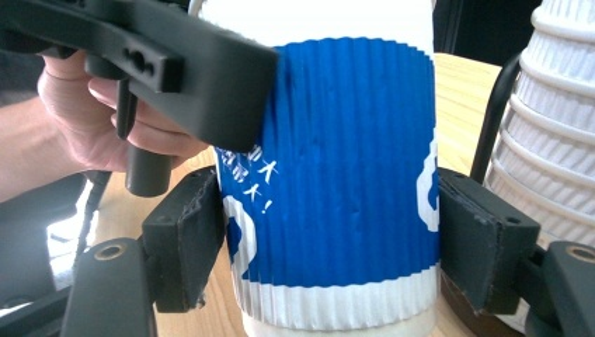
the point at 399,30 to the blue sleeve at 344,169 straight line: 3 centimeters
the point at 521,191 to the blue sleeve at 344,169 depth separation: 6 centimeters
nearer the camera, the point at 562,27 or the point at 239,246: The point at 239,246
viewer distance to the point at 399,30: 6 centimeters
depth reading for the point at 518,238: 6 centimeters
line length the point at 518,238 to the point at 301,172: 5 centimeters
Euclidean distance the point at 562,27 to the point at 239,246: 12 centimeters
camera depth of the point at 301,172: 6 centimeters
